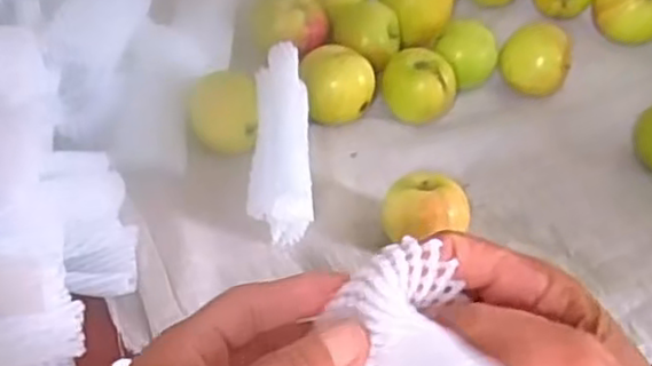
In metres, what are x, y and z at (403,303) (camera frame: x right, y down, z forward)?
(0.029, 0.045, 0.298)

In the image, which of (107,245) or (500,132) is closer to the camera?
(107,245)

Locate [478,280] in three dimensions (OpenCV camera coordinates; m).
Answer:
(0.061, 0.040, 0.322)

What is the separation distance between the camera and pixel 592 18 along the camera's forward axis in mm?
796

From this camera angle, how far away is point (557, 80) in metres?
0.699

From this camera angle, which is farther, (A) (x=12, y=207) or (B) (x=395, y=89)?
(B) (x=395, y=89)

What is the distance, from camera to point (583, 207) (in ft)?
2.045

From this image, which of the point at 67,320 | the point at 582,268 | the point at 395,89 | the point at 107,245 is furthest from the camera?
the point at 395,89

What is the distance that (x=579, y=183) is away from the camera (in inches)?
25.29

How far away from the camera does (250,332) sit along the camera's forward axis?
1.081 ft

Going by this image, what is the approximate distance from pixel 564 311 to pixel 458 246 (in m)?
0.047

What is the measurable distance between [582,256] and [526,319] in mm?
315

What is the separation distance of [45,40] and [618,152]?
0.459 m

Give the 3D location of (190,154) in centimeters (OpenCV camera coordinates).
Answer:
(-10.2, -2.1, 59.0)

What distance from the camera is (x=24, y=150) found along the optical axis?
0.470m

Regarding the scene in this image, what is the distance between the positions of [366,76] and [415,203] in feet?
0.463

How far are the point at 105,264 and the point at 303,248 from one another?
137 millimetres

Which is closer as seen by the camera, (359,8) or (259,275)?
(259,275)

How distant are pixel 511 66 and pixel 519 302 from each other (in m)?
0.423

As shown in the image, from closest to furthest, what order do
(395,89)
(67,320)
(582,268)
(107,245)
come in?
(67,320), (107,245), (582,268), (395,89)

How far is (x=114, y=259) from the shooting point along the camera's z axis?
0.509 m

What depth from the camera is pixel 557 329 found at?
0.284 meters

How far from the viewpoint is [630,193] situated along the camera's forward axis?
635mm
